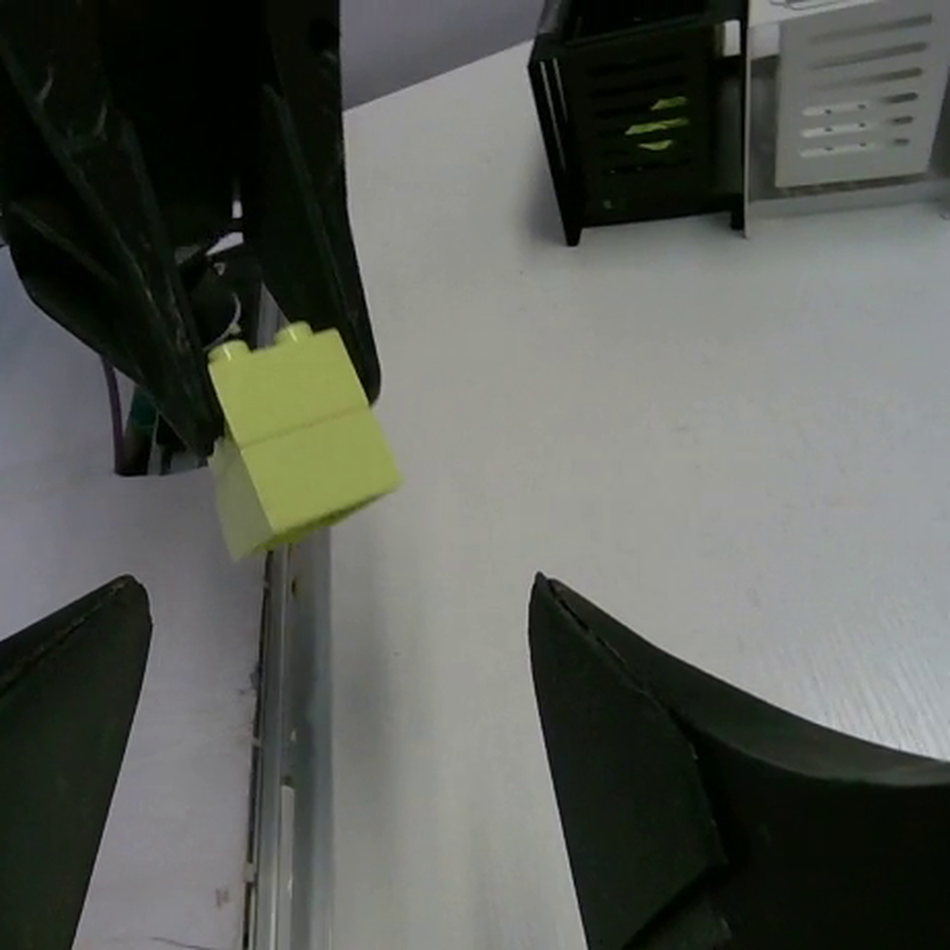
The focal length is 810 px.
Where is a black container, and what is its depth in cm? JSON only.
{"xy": [640, 87], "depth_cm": 43.9}
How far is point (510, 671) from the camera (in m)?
0.389
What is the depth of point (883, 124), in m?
0.417
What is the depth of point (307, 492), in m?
0.171
